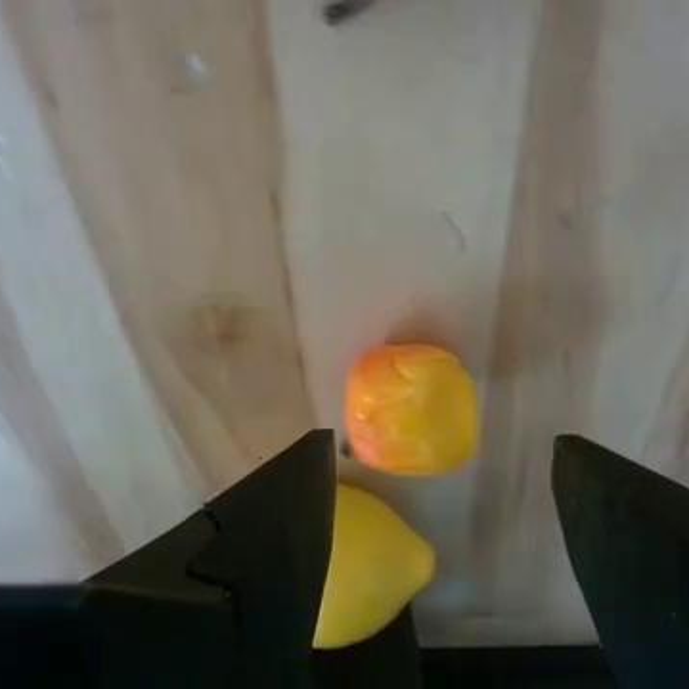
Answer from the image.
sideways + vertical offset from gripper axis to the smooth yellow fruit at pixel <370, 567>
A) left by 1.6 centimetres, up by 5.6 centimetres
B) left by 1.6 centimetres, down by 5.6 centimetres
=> B) left by 1.6 centimetres, down by 5.6 centimetres
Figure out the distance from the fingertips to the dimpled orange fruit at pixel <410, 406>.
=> 2.3 centimetres
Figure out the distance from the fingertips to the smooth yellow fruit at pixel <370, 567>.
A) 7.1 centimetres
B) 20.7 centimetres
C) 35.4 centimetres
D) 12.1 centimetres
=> A) 7.1 centimetres
